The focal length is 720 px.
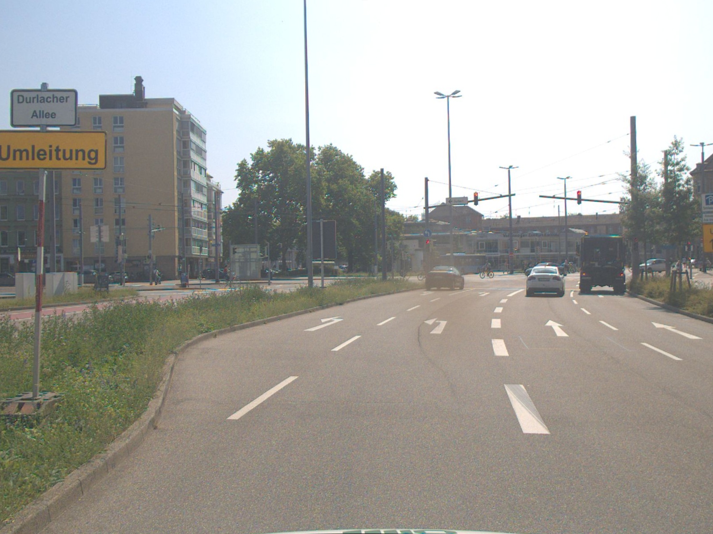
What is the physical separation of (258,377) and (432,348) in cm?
443

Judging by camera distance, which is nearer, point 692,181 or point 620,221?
point 692,181

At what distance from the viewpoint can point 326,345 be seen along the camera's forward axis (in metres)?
13.6

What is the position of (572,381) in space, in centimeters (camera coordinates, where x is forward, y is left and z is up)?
(979, -295, -149)

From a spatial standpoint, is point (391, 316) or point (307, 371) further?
point (391, 316)

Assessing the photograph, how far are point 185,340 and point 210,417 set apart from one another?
5150mm

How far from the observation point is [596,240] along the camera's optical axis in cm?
4047

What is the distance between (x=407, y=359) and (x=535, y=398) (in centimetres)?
366

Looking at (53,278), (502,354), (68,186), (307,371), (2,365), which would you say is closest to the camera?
(68,186)

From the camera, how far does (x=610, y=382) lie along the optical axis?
9719 mm

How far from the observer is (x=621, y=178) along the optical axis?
131 ft

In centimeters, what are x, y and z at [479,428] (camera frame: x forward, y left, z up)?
(678, -116, -145)

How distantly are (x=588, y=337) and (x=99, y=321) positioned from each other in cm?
1023

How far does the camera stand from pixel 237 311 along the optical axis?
681 inches

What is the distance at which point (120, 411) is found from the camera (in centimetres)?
631

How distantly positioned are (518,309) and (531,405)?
1738 centimetres

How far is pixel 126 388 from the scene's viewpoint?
276 inches

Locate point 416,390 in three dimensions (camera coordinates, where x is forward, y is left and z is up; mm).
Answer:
(9030, -750, -1480)

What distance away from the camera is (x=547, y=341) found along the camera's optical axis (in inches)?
588

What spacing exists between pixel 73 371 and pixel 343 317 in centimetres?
1277

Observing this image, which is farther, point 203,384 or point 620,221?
point 620,221

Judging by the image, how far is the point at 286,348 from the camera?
13.2 meters

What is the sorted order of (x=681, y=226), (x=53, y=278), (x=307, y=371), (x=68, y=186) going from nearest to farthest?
(x=68, y=186)
(x=307, y=371)
(x=681, y=226)
(x=53, y=278)
